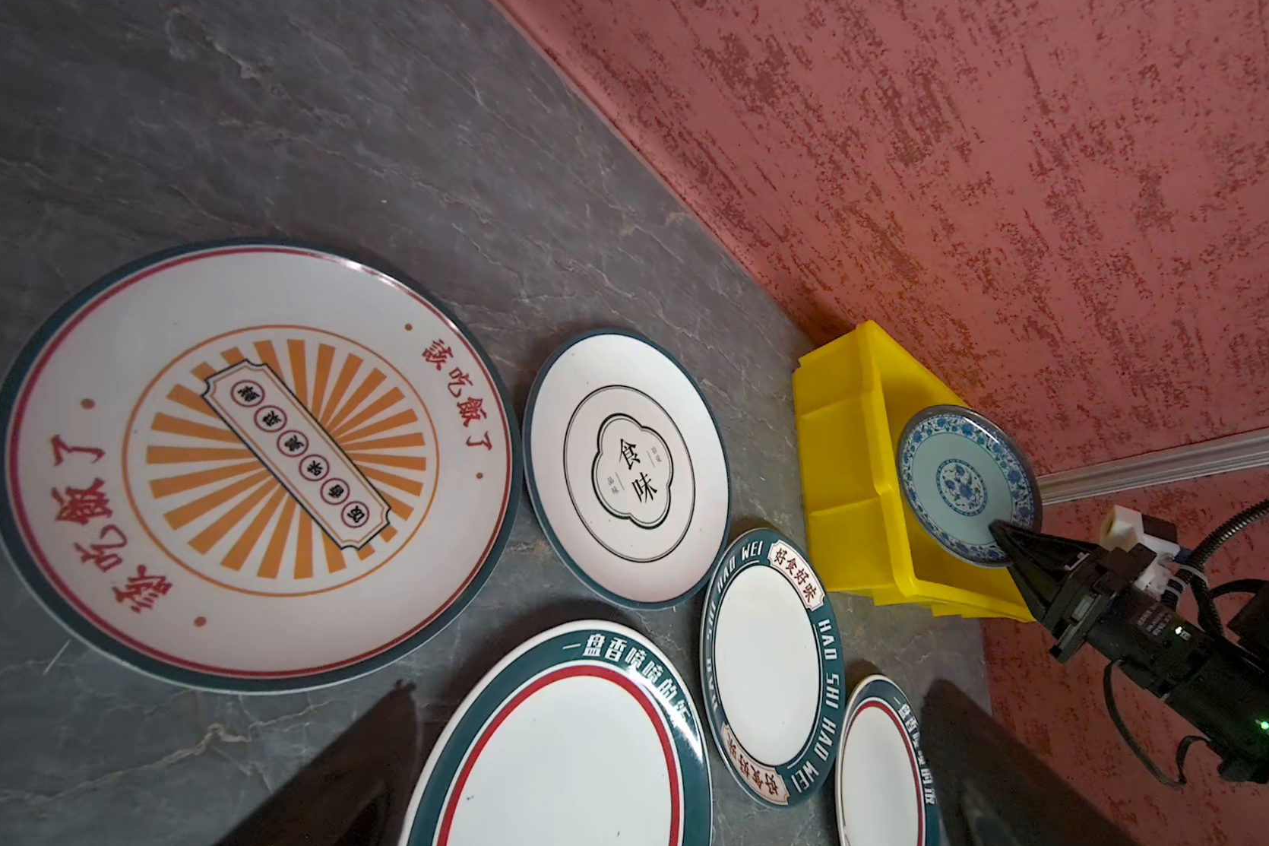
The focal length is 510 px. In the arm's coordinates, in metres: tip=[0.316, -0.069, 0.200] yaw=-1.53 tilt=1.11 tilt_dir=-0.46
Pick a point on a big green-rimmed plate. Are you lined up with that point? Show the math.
Big green-rimmed plate: pixel (566, 776)
Where the gripper would land, going straight down: (356, 702)
Offset right in the image ≈ 0.108 m
Offset up in the image ≈ -0.035 m
Image right, in the arm's axes = (cos(yaw), sin(yaw)) = (cos(-1.53), sin(-1.53)) = (0.041, -0.999)
Image up, in the arm's axes = (-sin(yaw), cos(yaw)) = (0.999, 0.041)
Move = offset right × image right + offset up × image up = 0.108 × (0.041, -0.999) + (-0.035) × (0.999, 0.041) = (-0.031, -0.109) m
Goal = tip + move = (0.316, -0.069) + (-0.031, -0.109) = (0.285, -0.178) m
Distance to move = √((-0.031)² + (-0.109)²) = 0.113 m
Lined up (within 0.02 m)? 0.113 ≥ 0.02, so no
